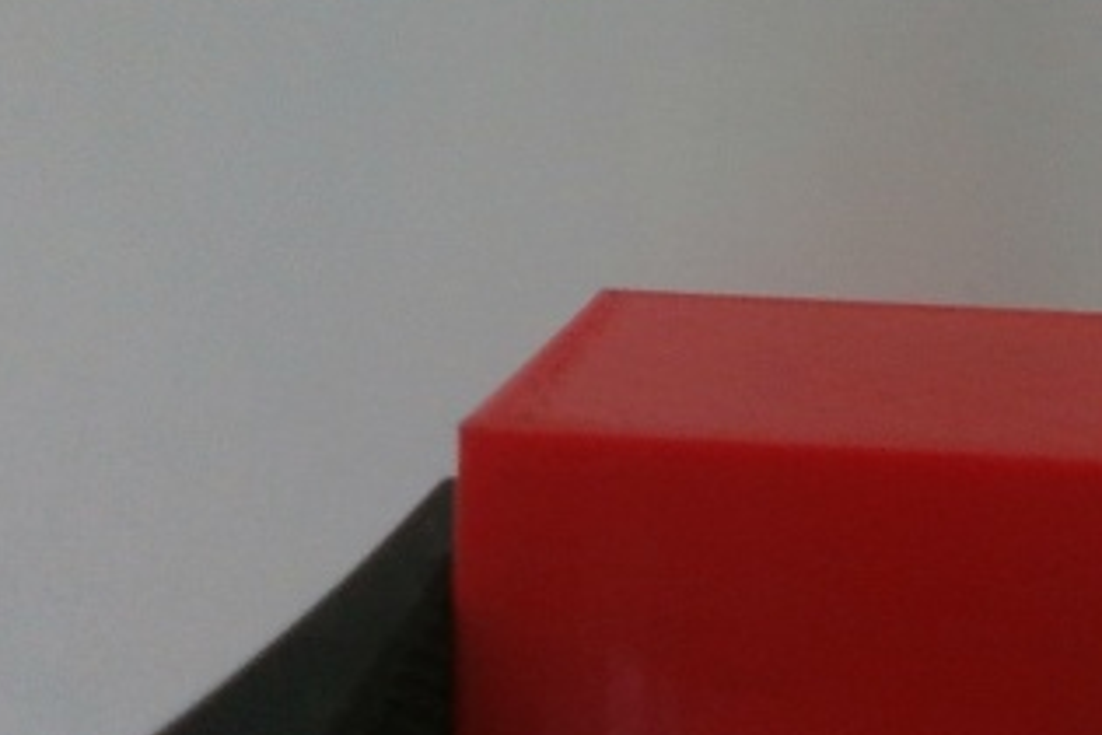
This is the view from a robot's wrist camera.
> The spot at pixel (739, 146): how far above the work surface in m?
0.000 m
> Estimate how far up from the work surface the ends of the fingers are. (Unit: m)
0.065 m
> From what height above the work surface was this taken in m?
0.182 m
